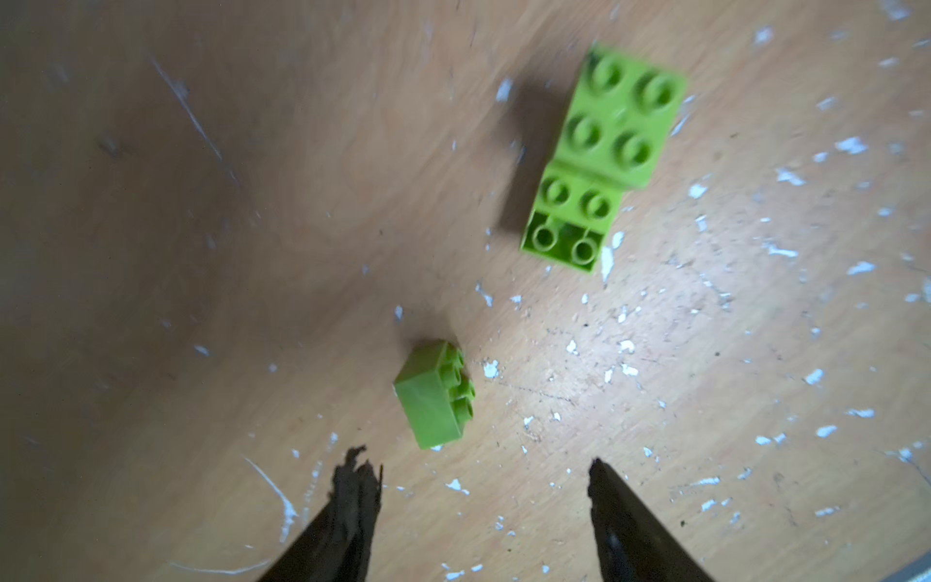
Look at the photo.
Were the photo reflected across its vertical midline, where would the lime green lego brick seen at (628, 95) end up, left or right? left
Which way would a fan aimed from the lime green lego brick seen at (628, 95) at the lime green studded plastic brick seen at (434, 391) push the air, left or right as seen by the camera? left
